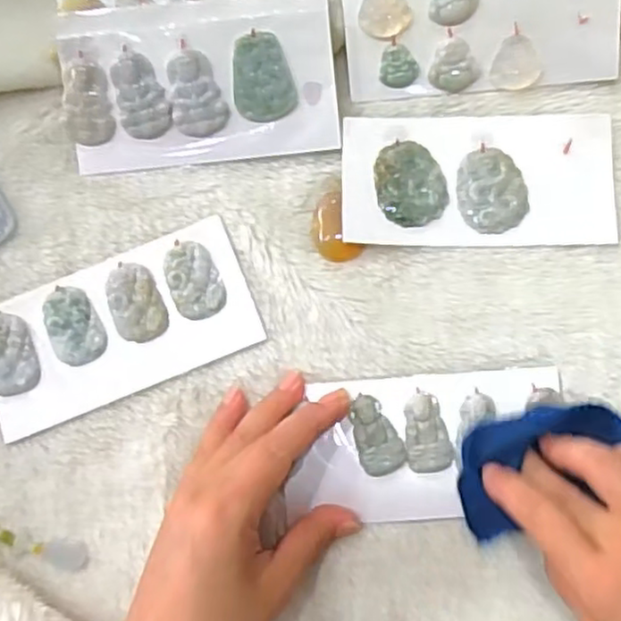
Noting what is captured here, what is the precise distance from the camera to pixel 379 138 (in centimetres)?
39.7

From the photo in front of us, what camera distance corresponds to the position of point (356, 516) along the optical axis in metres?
0.377

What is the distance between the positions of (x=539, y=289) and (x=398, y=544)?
16.1cm

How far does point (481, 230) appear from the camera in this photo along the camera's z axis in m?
0.386

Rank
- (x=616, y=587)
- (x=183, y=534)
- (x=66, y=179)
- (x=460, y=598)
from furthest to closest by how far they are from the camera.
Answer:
(x=66, y=179) > (x=460, y=598) > (x=183, y=534) > (x=616, y=587)

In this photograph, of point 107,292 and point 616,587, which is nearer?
point 616,587

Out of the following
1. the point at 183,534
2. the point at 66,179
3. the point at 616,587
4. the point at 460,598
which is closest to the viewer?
the point at 616,587

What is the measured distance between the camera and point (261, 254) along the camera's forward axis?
1.293 ft

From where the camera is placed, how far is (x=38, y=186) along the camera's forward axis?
414 millimetres

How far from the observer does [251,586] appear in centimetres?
33.0

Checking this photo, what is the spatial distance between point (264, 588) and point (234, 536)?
0.036 m

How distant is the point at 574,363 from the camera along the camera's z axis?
0.376 m

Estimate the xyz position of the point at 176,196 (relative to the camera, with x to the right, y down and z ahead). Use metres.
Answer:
(-0.078, -0.067, 0.405)

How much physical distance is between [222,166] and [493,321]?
181 mm

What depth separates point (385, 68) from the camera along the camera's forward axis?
39.8cm

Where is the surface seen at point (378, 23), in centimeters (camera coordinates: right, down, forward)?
(3.9, -16.5, 39.0)

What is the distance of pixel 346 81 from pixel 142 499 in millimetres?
265

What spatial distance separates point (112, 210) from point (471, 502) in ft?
0.856

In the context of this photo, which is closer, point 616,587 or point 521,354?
point 616,587

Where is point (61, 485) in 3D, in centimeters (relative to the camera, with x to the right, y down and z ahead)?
(-13.8, 9.7, 39.3)

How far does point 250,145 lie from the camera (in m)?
0.403

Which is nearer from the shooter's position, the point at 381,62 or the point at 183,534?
the point at 183,534

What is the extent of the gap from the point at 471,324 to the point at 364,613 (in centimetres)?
16.6
